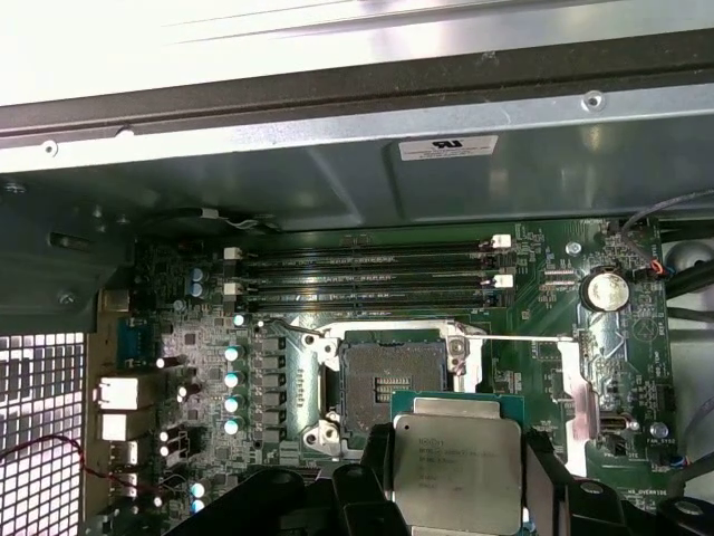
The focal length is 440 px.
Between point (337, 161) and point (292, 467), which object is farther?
point (292, 467)

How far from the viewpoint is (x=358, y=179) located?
17.6 cm

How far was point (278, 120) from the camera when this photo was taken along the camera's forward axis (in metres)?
0.112

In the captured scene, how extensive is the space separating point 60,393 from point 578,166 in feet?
0.869

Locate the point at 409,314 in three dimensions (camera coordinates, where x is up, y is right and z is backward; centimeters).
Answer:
(-2.2, 3.2, -25.4)

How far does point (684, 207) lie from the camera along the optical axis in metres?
0.218

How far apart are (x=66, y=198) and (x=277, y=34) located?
18.5 centimetres

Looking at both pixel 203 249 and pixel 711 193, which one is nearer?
pixel 711 193

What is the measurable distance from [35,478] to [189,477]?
81 mm

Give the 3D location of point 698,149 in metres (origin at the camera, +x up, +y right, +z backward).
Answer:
(0.040, 0.108, -0.137)

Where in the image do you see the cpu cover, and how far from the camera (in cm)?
(576, 389), 19.1 cm

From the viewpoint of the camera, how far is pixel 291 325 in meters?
0.264

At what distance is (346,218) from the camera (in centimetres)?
24.1

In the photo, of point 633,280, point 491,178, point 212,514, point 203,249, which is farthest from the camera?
point 203,249

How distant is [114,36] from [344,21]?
0.171 metres

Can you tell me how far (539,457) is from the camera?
0.123m

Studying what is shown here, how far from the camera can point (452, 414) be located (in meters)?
0.149

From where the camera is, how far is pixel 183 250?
0.280m
